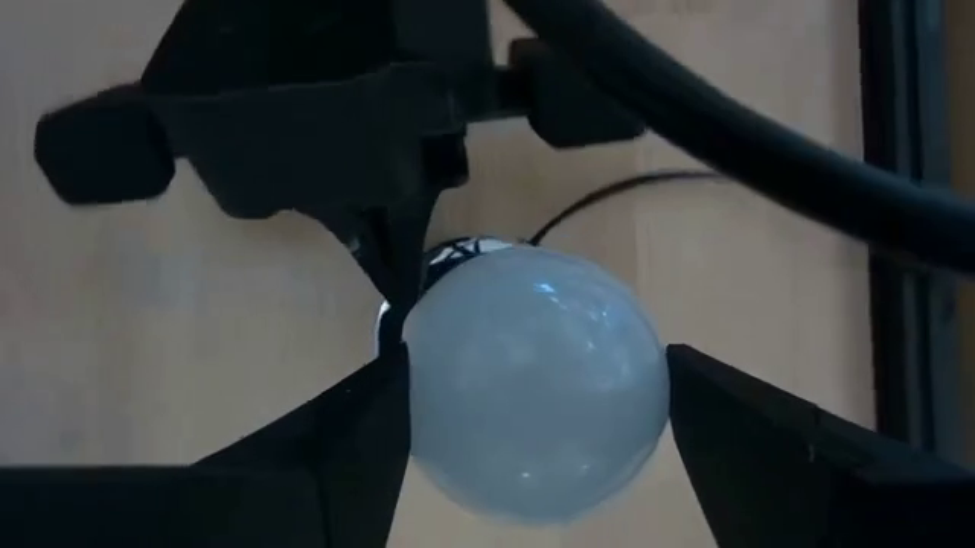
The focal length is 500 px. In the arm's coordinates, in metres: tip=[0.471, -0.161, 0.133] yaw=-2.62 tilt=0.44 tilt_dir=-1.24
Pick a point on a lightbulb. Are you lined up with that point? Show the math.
Lightbulb: pixel (532, 379)
Where the gripper would land: (539, 360)
Gap right in the picture ≈ -0.004 m
Gap up in the picture ≈ -0.002 m
Picture right, in the arm's axes = (cos(yaw), sin(yaw)) = (cos(-2.62), sin(-2.62)) = (-0.867, -0.498)
Picture up, in the arm's axes = (-sin(yaw), cos(yaw)) = (0.498, -0.867)
Move = gap right × picture right + gap up × picture up = -0.004 × (-0.867, -0.498) + (-0.002) × (0.498, -0.867) = (0.002, 0.004) m
Goal = tip + move = (0.471, -0.161) + (0.002, 0.004) = (0.473, -0.157) m
Distance to move = √(0.002² + 0.004²) = 0.004 m
Lined up (within 0.02 m)? 0.004 < 0.02, so yes
